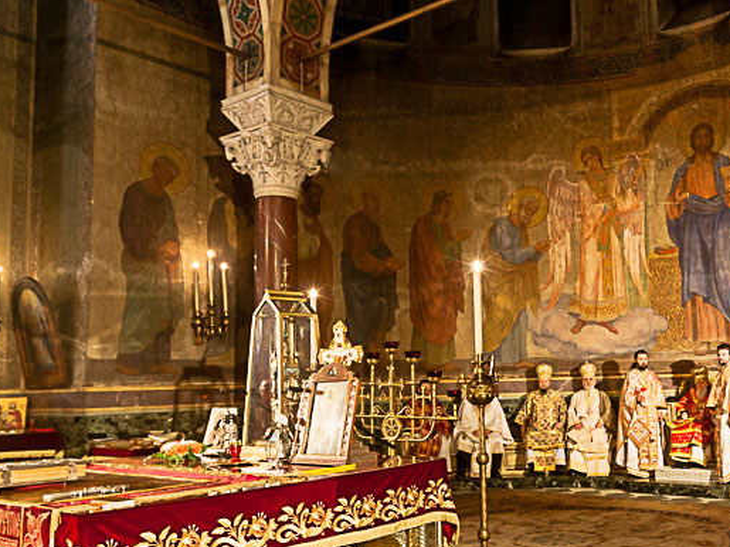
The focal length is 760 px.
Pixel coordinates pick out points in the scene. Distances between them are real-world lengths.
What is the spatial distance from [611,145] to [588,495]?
18.4 ft

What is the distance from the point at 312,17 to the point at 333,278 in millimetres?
4350

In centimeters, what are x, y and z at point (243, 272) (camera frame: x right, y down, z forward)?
(-161, 2, 1149)

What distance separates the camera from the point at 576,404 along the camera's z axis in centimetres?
1094

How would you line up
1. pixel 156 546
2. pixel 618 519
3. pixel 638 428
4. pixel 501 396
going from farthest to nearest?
pixel 501 396
pixel 638 428
pixel 618 519
pixel 156 546

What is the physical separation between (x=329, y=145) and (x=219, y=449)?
5.14 m

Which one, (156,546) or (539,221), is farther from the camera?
(539,221)

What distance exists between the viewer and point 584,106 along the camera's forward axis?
12298 mm

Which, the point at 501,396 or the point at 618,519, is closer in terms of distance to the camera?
the point at 618,519

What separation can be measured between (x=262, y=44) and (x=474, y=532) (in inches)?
229

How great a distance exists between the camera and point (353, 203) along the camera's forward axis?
41.8 ft

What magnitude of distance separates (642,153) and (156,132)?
7053 millimetres

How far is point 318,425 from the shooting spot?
4.29 metres

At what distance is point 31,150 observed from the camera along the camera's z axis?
11034mm

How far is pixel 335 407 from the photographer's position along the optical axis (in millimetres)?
4258

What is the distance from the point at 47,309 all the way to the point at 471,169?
655 centimetres

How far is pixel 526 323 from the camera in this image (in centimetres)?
1223

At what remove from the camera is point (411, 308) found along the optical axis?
41.9 ft

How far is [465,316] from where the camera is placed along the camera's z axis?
12.6 metres

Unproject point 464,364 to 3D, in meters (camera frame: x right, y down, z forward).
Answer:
(1.70, 1.53, 12.47)

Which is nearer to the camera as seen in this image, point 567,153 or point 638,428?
point 638,428

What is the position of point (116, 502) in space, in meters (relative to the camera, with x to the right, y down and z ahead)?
(-0.96, 0.94, 3.32)

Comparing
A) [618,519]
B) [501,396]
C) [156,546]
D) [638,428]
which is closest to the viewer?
[156,546]
